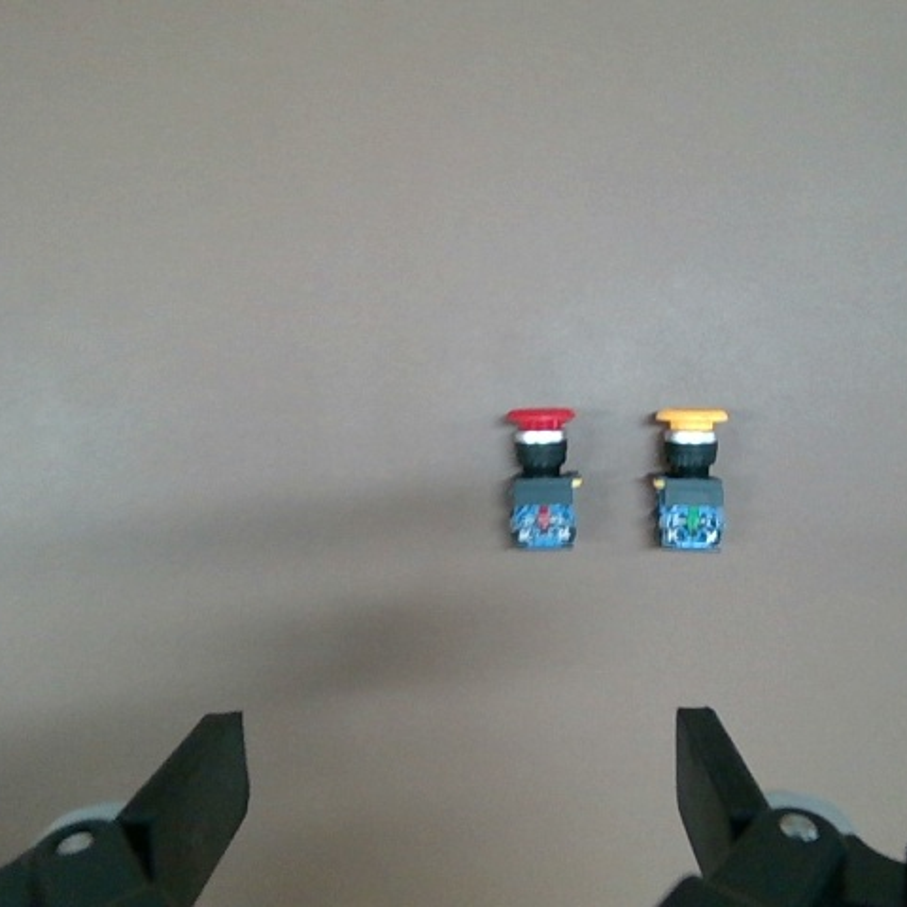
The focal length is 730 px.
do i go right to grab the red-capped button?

yes

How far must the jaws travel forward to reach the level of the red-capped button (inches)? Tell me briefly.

I'd say 9.6 in.

